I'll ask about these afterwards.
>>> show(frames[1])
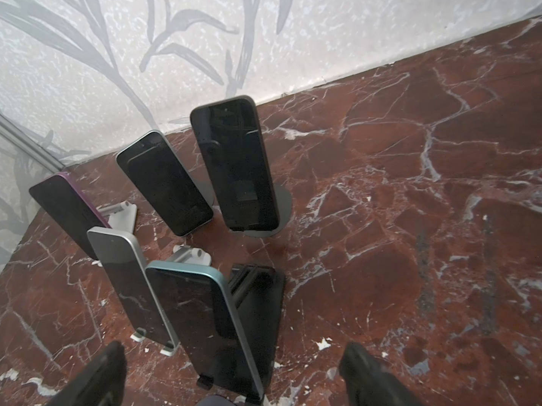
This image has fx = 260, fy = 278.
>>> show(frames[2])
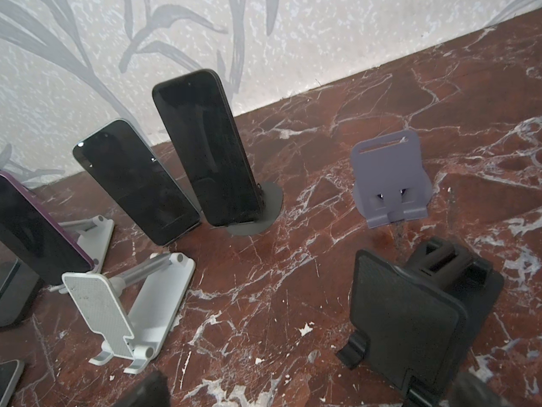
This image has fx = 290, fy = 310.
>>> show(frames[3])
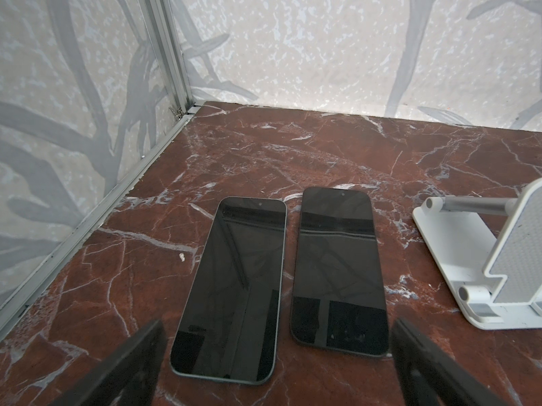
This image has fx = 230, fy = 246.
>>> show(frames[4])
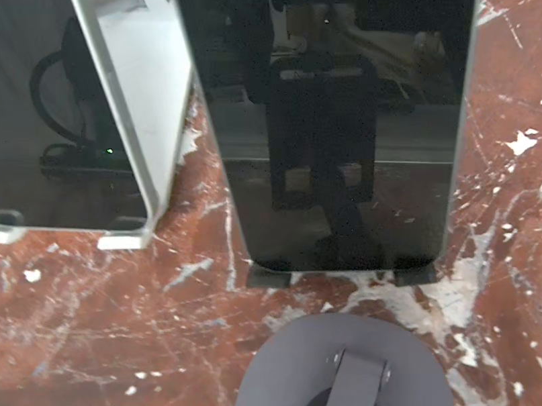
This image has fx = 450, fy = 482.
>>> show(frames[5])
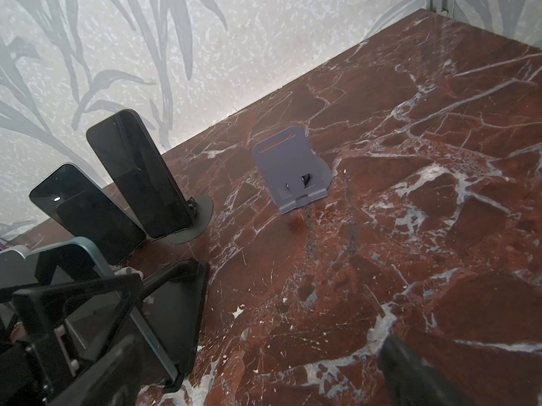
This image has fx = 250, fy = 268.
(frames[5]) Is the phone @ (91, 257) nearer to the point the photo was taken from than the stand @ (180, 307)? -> Yes.
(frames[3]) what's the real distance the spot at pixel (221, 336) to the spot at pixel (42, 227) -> 25.0 centimeters.
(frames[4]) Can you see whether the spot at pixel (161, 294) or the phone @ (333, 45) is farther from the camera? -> The spot at pixel (161, 294).
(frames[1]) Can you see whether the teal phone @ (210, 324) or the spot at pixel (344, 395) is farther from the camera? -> The spot at pixel (344, 395).
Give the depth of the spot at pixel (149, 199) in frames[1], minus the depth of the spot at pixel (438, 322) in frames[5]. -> 15.0 centimeters.
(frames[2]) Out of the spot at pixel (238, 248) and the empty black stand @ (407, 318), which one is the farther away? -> The spot at pixel (238, 248).
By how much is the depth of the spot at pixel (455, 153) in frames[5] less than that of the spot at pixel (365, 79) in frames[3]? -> 11.0 centimeters.
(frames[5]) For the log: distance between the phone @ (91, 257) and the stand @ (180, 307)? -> 13.5 centimeters.
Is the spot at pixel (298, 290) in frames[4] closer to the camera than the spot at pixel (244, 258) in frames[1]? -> Yes.
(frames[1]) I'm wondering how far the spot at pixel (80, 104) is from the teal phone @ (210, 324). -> 62.7 centimeters.
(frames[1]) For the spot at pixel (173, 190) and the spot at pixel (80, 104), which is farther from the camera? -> The spot at pixel (80, 104).
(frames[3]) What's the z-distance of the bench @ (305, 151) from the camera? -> 31.3 centimeters.
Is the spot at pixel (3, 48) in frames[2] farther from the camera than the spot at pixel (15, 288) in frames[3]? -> Yes.
